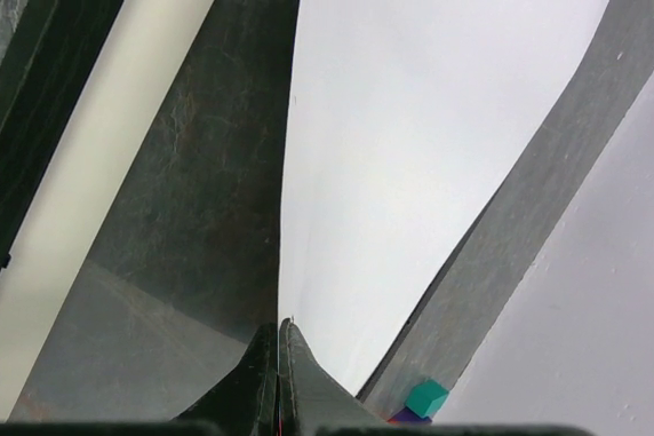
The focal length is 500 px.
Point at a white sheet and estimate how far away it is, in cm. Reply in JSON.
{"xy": [432, 79], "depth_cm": 26.2}
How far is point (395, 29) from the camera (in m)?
0.22
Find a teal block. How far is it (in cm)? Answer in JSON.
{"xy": [429, 395], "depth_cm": 54.7}
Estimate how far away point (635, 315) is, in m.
0.59
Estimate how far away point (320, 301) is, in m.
0.30
